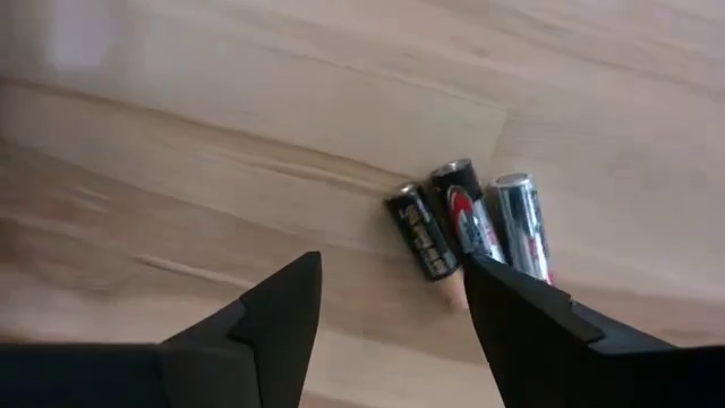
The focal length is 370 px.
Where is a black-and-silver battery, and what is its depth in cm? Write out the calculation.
Pixel: (454, 179)
Edges: (451, 222), (485, 209)
Span in pixels = sqrt((485 - 451)^2 + (222 - 209)^2) = 36 px
True span: about 1.2 cm
Depth = focal length * true span / span in pixels = 370 * 1.2 / 36 = 12.3 cm
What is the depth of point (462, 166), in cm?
12.5
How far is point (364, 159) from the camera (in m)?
0.133
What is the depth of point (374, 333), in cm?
15.2
